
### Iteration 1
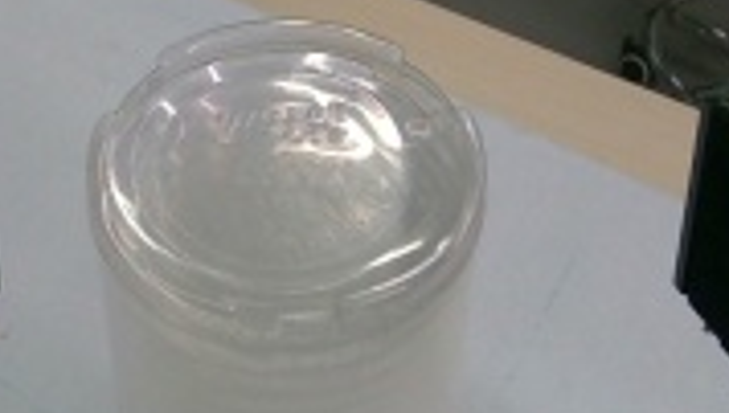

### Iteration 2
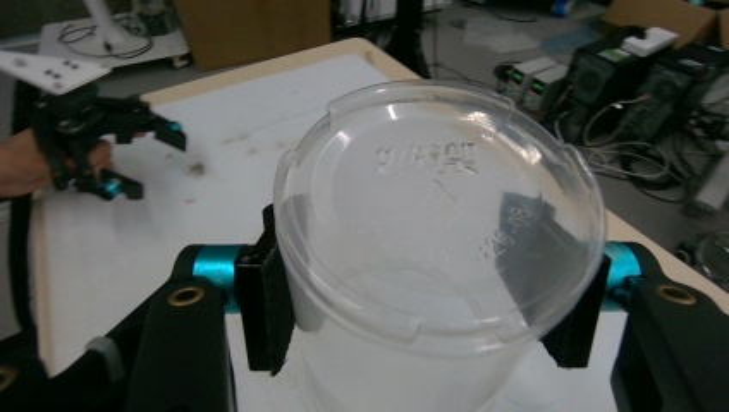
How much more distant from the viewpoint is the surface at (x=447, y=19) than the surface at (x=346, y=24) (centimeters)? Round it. 37 centimetres
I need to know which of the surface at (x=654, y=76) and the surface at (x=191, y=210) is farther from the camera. the surface at (x=654, y=76)
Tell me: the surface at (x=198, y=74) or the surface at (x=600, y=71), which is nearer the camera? the surface at (x=600, y=71)
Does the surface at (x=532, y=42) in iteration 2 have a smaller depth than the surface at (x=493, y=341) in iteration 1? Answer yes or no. no
